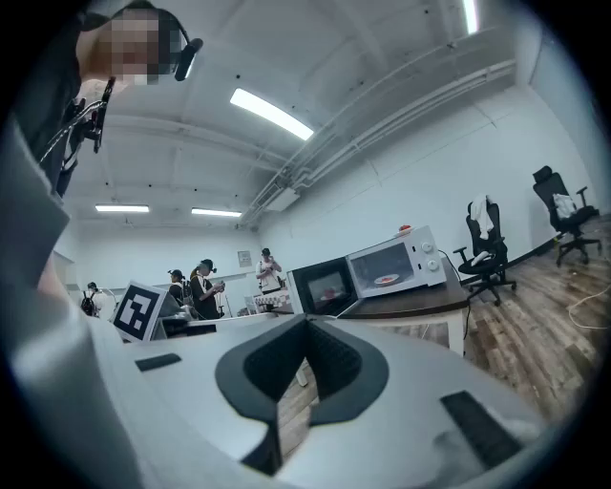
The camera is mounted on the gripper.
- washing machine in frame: No
- microwave position in the image: (395,265)
- the point at (376,146) depth estimate: 2.3 meters
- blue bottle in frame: No
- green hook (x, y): Green hook not visible
